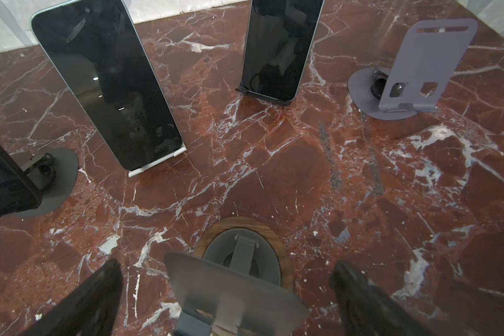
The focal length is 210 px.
Question: Shove the steeply propped phone seen at (x=283, y=29) toward the teal-edged phone seen at (x=106, y=78): does it go right or left in this picture?
Answer: Left

Question: A puck slides from the round dark stand seen at (x=60, y=170) horizontally toward the right border of the image. Will it go over the image's central vertical line?
Answer: Yes

Question: If I poke the lilac stand seen at (x=427, y=59) on its left side, will it slide toward the centre of the photo?
Answer: No

Question: If the image is rotated 180 degrees, which side of the steeply propped phone seen at (x=283, y=29) does the teal-edged phone seen at (x=106, y=78) end up on: left or right?
Answer: Right

Question: For someone behind the camera facing the same way, is the lilac stand seen at (x=427, y=59) on their right-hand side?
Answer: Yes

